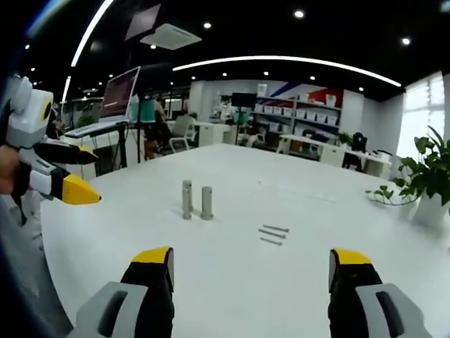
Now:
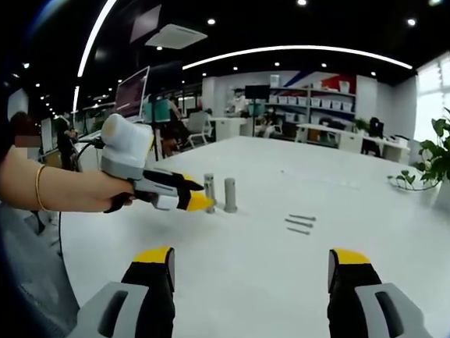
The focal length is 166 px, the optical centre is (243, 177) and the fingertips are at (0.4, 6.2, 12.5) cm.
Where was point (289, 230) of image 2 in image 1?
[262, 240]
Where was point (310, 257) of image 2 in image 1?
[282, 267]
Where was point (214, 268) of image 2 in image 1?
[188, 272]
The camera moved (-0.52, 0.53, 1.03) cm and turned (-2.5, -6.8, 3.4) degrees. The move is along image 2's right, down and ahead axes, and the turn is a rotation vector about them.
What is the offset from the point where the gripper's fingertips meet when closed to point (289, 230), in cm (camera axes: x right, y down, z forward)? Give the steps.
Same point in image 1: (262, 240)
Lens distortion: small
With the camera's turn undone = (262, 240) rotated by (2.5, 6.8, -3.4) degrees = (285, 231)
Disparity in x = 285 − 289 = -4 px, too small to triangulate
Depth by eye ≈ 26.0 cm
Right of the camera ≈ 7.7 cm
Down from the camera ≈ 8.9 cm
From the fingertips = (right, down, depth) − fingertips = (7.7, 8.9, 26.0) − (0.4, 6.2, 12.5) = (7.3, 2.7, 13.5) cm
Between the fingers? no
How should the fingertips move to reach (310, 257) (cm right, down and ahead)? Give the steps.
Same point in image 1: (282, 267)
Lens distortion: too large to triangulate
Depth by eye ≈ 20.1 cm
Right of the camera ≈ 9.5 cm
Down from the camera ≈ 11.4 cm
From the fingertips = (right, down, depth) − fingertips = (9.5, 11.4, 20.1) − (0.4, 6.2, 12.5) = (9.1, 5.2, 7.6) cm
Between the fingers? no
